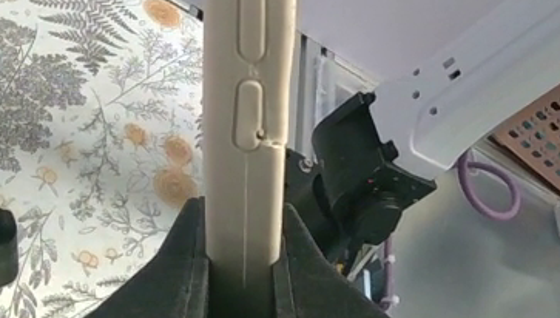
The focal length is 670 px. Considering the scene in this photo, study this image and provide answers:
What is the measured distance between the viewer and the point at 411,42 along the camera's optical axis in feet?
2.636

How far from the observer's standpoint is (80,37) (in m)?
0.569

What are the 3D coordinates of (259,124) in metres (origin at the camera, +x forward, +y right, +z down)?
(0.095, -0.003, -0.005)

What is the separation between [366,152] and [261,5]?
1.263ft

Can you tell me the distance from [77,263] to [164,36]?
0.278m

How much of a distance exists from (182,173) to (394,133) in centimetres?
18.7

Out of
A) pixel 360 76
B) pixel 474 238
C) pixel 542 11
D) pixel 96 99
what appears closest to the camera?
pixel 542 11

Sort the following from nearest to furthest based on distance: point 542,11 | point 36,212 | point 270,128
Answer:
1. point 270,128
2. point 542,11
3. point 36,212

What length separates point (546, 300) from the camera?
776mm

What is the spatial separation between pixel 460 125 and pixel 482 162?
1.500 ft

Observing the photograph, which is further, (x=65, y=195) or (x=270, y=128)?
(x=65, y=195)

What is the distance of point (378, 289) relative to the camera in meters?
0.602

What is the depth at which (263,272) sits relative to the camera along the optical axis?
0.343 ft

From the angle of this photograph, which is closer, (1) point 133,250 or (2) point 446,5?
(1) point 133,250

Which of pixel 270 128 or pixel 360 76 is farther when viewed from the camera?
pixel 360 76

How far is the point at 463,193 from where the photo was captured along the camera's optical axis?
2.653ft

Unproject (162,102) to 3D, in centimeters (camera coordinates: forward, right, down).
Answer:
(58.4, -10.4, -5.0)

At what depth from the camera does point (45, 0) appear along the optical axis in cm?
57.1

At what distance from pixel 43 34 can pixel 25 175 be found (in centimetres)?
14.8

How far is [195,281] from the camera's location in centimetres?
9.6

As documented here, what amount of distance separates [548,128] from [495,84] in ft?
1.723

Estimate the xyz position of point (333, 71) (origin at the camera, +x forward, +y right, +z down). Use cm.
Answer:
(79.1, 6.4, -10.4)

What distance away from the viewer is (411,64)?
825 millimetres
